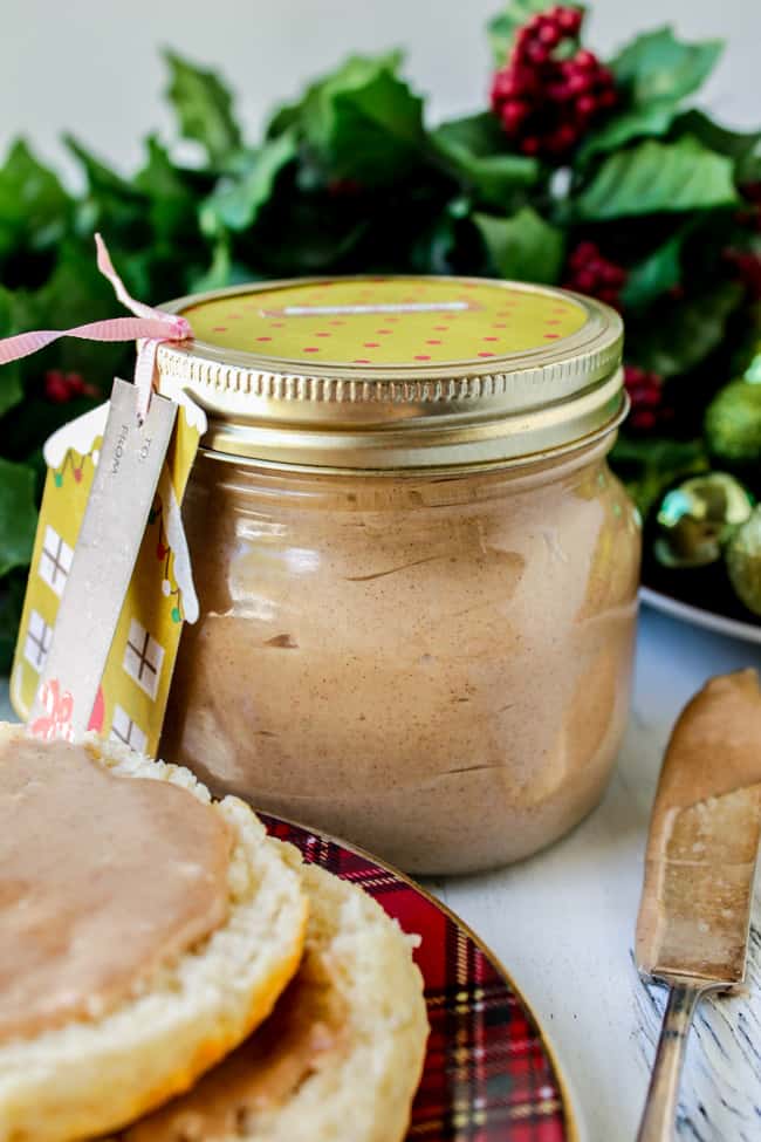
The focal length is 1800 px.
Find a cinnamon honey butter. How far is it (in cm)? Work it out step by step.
Pixel: (406, 559)
Opposite edges: (383, 278), (430, 868)
Apparent size = √((430 - 383)² + (868 - 278)²) = 592 px
True size ≈ 11.3 cm
Distance = focal length × true size / apparent size = 1800 × 11.3 / 592 = 34.4 cm
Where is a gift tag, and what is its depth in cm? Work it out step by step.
Pixel: (100, 562)
Opposite edges: (54, 734), (156, 397)
Apparent size = √((156 - 54)² + (734 - 397)²) = 352 px
True size ≈ 7.0 cm
Distance = focal length × true size / apparent size = 1800 × 7.0 / 352 = 35.8 cm
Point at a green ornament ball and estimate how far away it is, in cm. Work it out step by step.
Pixel: (700, 519)
Opposite edges: (658, 561), (738, 480)
Apparent size = √((738 - 658)² + (561 - 480)²) = 114 px
True size ≈ 2.8 cm
Distance = focal length × true size / apparent size = 1800 × 2.8 / 114 = 44.2 cm
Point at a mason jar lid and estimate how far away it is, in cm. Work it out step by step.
Pixel: (397, 371)
Opposite edges: (158, 368), (622, 375)
Apparent size = √((622 - 158)² + (375 - 368)²) = 464 px
True size ≈ 8.8 cm
Distance = focal length × true size / apparent size = 1800 × 8.8 / 464 = 34.1 cm
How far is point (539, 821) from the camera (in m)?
0.365
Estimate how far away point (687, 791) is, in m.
0.370
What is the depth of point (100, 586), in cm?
36.0
